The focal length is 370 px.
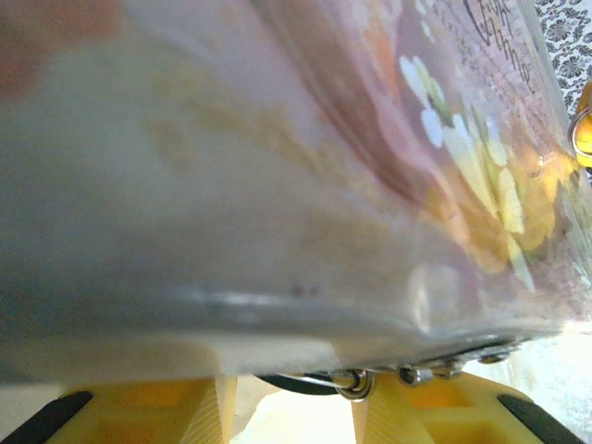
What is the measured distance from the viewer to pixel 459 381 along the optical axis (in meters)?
0.068

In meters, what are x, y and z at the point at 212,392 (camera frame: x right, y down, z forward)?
(-0.014, 0.031, 0.066)

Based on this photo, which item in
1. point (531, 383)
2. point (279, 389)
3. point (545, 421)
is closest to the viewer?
point (545, 421)

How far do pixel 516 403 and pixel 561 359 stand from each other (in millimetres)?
388

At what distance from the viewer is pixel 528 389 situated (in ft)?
0.904

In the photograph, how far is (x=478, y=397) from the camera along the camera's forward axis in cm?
6.3

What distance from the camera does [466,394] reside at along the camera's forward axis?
64mm

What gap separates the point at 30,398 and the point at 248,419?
0.193ft

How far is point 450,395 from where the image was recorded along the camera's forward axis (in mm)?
67

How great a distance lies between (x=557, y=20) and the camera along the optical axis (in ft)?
1.783

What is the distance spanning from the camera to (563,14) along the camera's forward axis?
0.538 meters

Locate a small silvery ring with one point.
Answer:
(356, 381)

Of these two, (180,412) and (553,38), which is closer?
(180,412)

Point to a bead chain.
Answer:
(412, 375)

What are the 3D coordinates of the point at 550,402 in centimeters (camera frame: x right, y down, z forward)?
(22.0, 15.0, 30.4)

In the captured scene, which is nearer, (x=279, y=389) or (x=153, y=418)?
(x=153, y=418)

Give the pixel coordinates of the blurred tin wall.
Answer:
(232, 185)

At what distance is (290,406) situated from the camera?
122 millimetres

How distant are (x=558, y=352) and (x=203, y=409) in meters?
0.420

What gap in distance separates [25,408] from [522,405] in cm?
9.6
